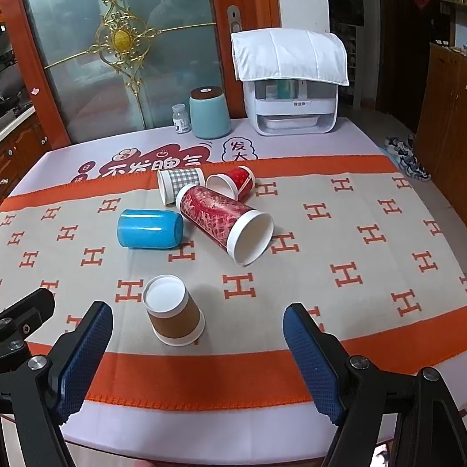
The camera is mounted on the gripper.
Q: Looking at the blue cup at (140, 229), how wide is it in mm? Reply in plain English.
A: That'd be about 70 millimetres.
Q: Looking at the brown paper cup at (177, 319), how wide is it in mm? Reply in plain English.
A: That'd be about 63 millimetres.
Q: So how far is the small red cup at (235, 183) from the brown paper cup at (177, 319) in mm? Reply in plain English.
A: Around 299 millimetres, point to point.
